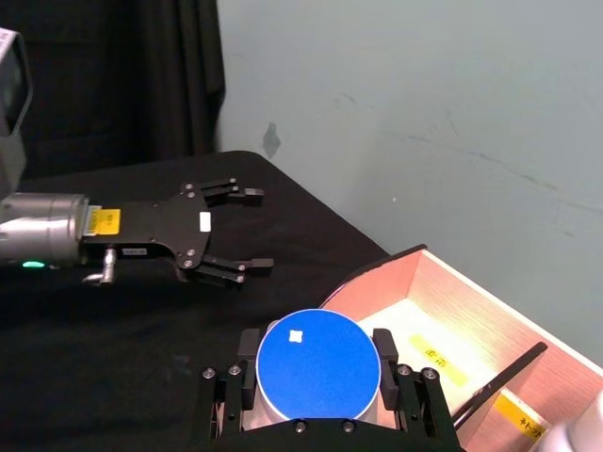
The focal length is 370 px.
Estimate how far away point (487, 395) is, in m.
0.203
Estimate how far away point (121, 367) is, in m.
0.345
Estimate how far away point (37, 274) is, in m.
0.437
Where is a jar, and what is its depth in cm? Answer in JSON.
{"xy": [318, 363], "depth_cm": 13.8}
